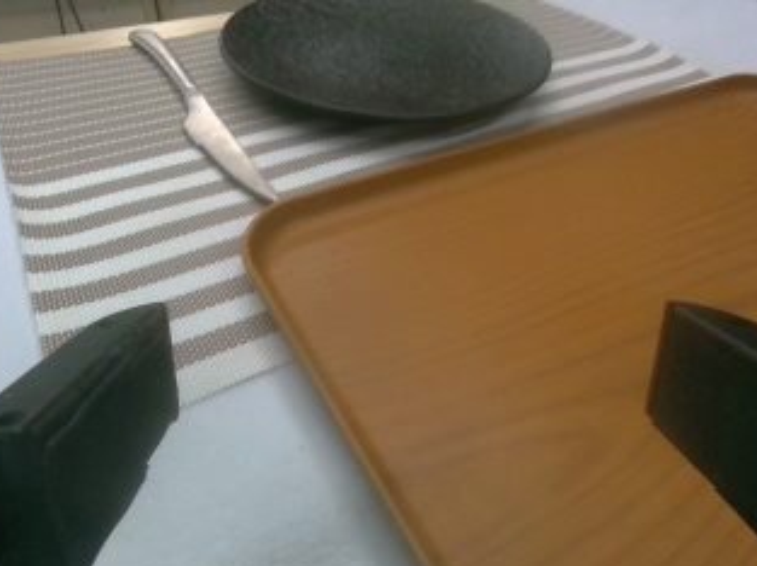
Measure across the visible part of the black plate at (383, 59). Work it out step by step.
Actual span ≈ 19.7 cm
Edge pixels: (226, 60), (550, 60)
Span in the image = 550 - 226 = 324 px
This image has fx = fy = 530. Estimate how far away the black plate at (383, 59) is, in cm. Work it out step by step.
Depth = focal length × actual span / span in the image = 530 × 19.7 / 324 = 32.2 cm
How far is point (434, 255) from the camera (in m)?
0.223
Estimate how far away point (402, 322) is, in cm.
19.7
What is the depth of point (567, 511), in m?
0.153
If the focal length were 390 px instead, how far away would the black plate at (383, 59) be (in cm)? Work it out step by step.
Depth = focal length × actual span / span in the image = 390 × 19.7 / 324 = 23.7 cm
